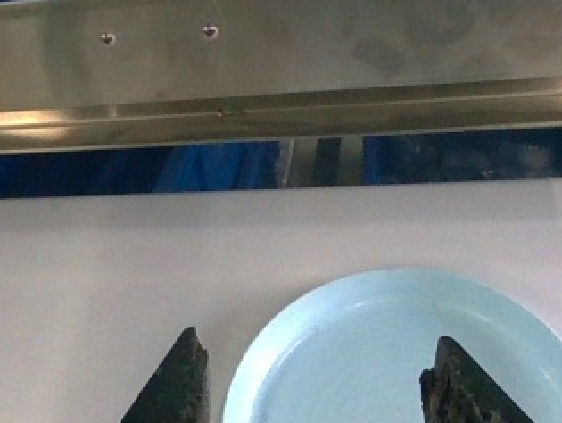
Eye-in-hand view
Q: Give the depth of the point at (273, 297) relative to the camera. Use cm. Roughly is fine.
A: Its depth is about 44 centimetres.
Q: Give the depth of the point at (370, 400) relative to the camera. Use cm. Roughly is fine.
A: It's about 38 centimetres away.
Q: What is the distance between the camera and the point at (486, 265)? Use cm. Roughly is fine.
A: It's roughly 44 centimetres from the lens.
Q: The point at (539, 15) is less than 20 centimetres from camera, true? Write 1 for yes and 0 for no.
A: 0
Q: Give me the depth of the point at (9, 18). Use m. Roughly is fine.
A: Depth: 0.38 metres.
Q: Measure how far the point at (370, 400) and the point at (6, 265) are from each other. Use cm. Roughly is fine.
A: Around 27 centimetres.
